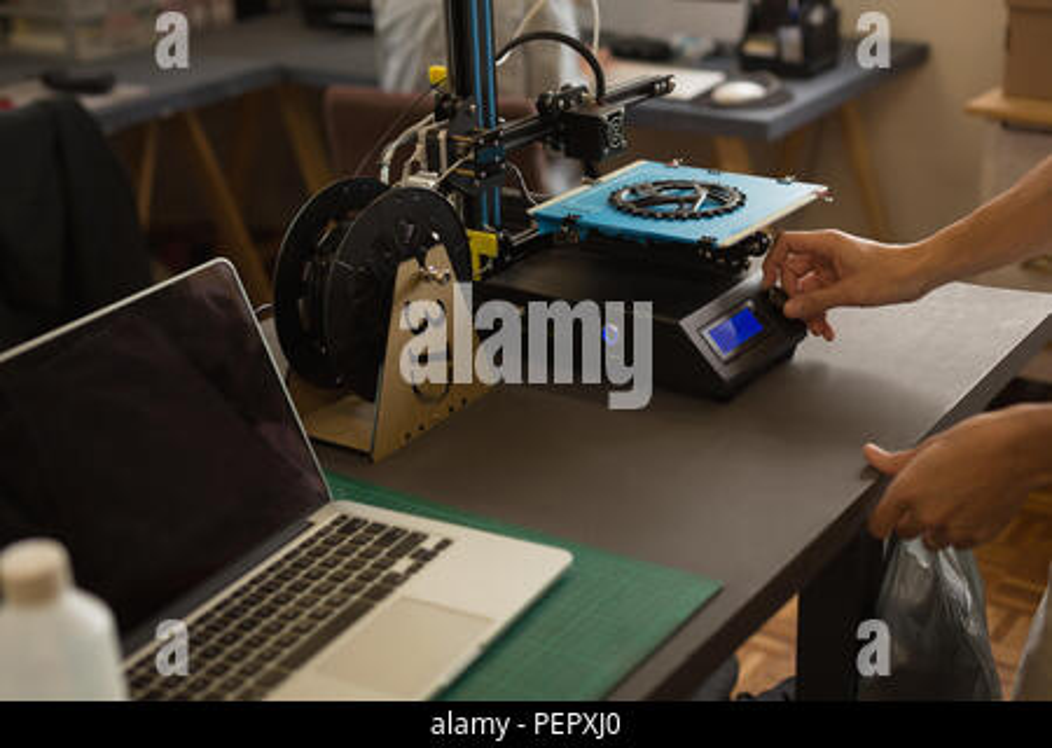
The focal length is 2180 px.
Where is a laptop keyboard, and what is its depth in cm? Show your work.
Pixel: (288, 611)
Endpoints: (132, 697), (447, 538)
Apparent span = √((447 - 132)² + (697 - 538)²) = 353 px
Real span ≈ 21.4 cm
Distance from the camera = focal length × real span / apparent span = 2180 × 21.4 / 353 = 132.2 cm
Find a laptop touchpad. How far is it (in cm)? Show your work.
Pixel: (405, 648)
Endpoints: (321, 672), (492, 622)
Apparent span = √((492 - 321)² + (672 - 622)²) = 178 px
Real span ≈ 10.4 cm
Distance from the camera = focal length × real span / apparent span = 2180 × 10.4 / 178 = 127.4 cm
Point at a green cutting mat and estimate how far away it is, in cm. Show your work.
Pixel: (564, 618)
Endpoints: (335, 496), (662, 641)
Apparent span = √((662 - 335)² + (641 - 496)²) = 358 px
Real span ≈ 21.5 cm
Distance from the camera = focal length × real span / apparent span = 2180 × 21.5 / 358 = 130.9 cm
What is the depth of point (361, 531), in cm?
139.3
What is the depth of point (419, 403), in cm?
154.1
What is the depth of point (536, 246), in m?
1.683
